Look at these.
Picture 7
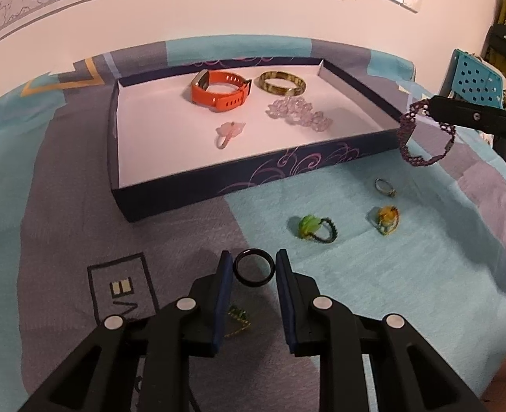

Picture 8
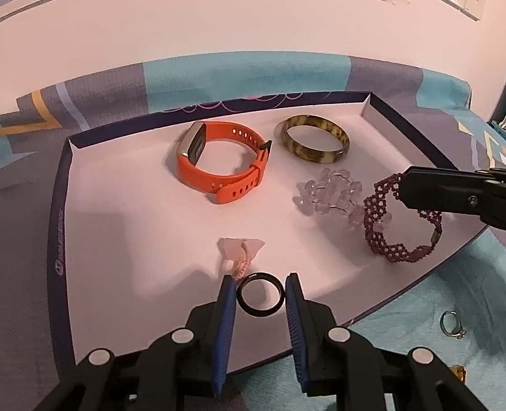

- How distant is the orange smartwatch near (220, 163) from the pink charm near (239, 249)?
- 7.8cm
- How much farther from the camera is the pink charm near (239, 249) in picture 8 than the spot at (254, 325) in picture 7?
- 3.8cm
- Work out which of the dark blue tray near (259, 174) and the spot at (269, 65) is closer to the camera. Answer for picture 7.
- The dark blue tray near (259, 174)
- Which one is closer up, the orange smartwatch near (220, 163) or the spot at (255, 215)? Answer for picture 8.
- The spot at (255, 215)
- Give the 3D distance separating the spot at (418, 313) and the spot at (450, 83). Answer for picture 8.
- 49.4cm
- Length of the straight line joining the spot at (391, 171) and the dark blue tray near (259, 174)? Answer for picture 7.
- 13.9cm
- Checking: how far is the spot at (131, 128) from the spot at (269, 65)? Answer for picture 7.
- 20.2cm
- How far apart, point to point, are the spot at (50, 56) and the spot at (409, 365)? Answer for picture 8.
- 34.1cm
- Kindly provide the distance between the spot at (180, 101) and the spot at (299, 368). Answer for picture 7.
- 25.9cm
